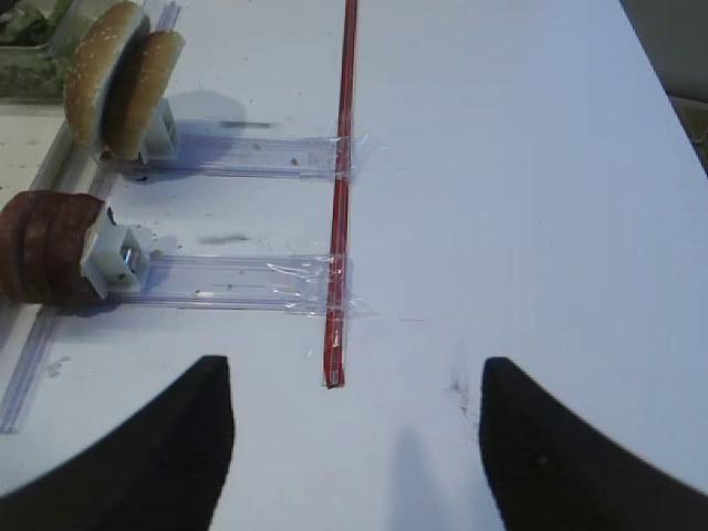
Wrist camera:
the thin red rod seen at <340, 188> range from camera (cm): 38.4
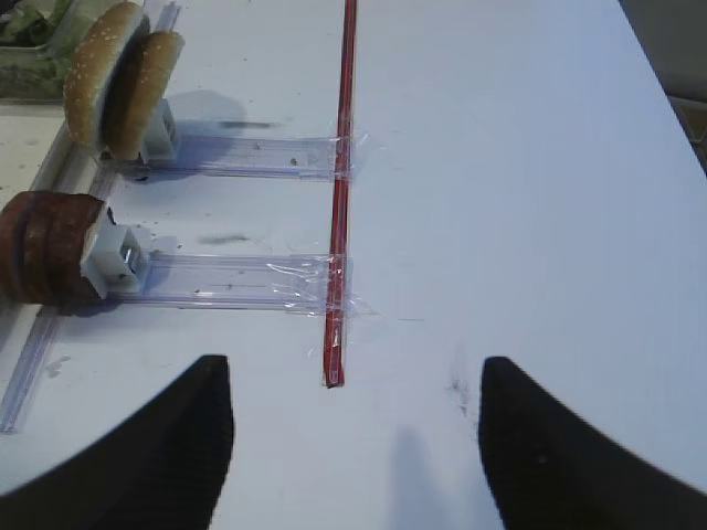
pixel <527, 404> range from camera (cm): 9.4
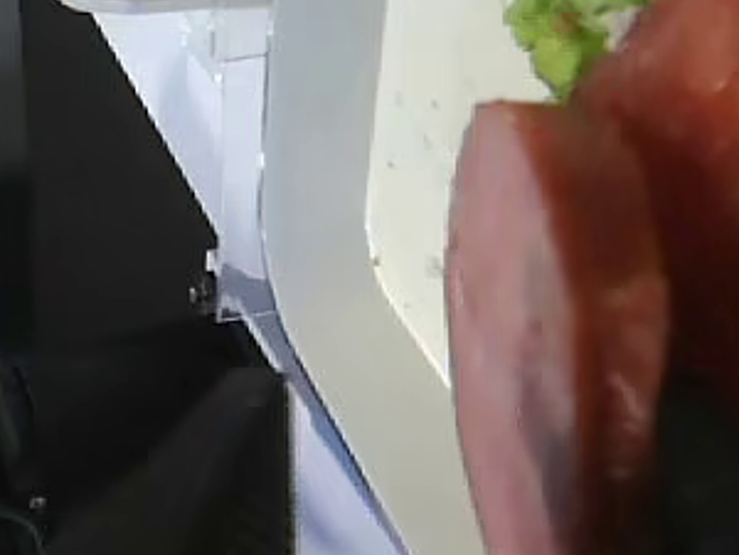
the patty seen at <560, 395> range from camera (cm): 11.1
